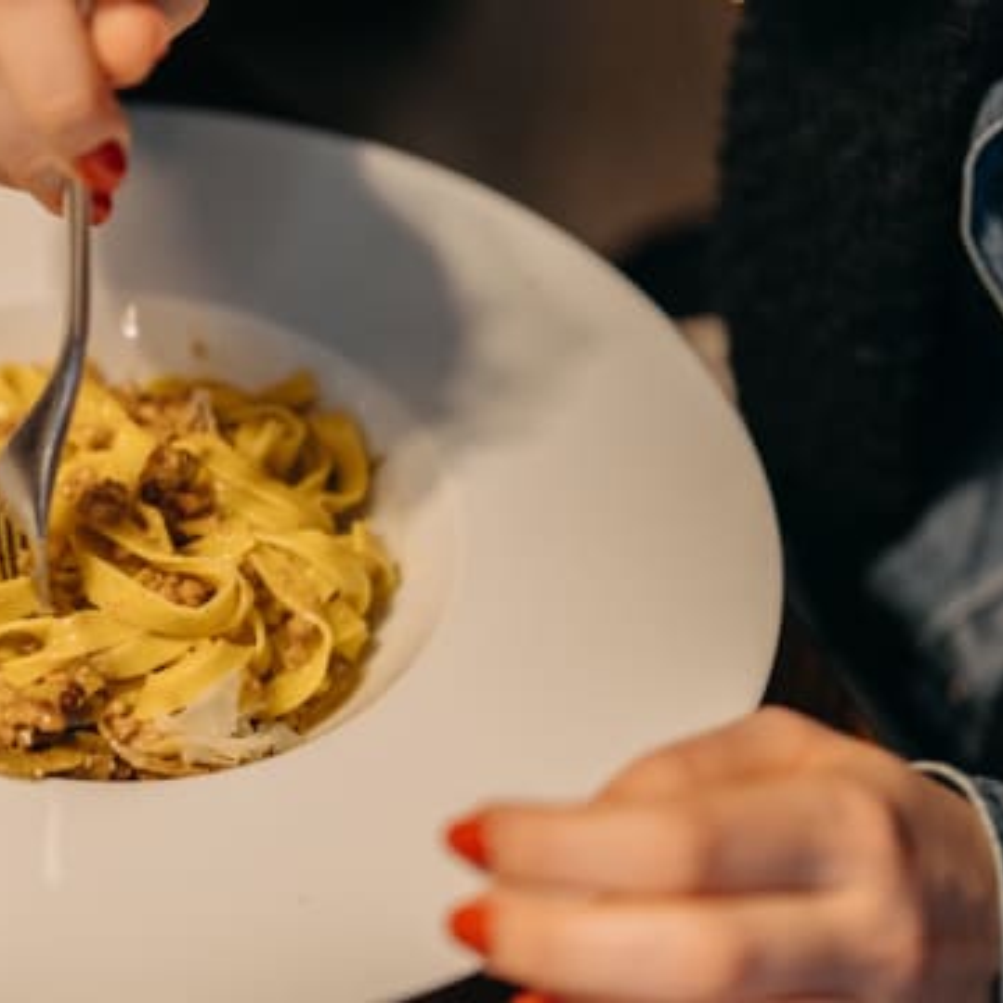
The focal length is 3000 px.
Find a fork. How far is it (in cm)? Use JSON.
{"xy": [40, 433], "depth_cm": 61.3}
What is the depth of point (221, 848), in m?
0.553
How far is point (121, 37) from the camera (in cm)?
53.0
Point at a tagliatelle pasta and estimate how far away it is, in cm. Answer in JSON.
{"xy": [135, 578], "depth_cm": 62.7}
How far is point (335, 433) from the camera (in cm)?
66.2
